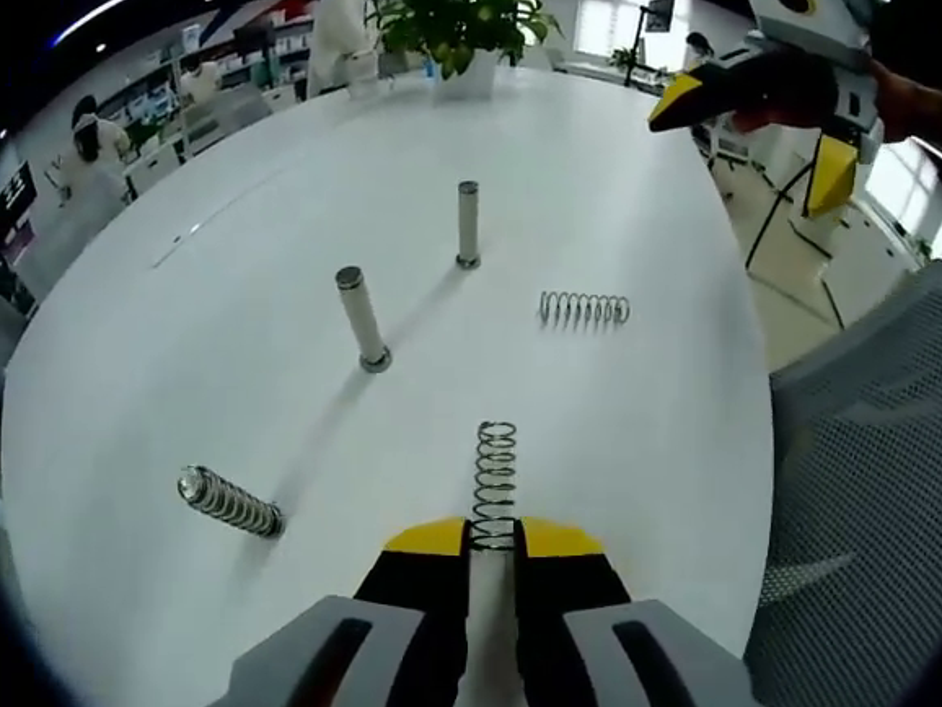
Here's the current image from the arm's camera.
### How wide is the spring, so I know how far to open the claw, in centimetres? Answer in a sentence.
The spring is roughly 1.8 cm across.

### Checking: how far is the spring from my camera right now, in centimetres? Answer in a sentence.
Judging by eye, the spring is 14.2 cm from the camera.

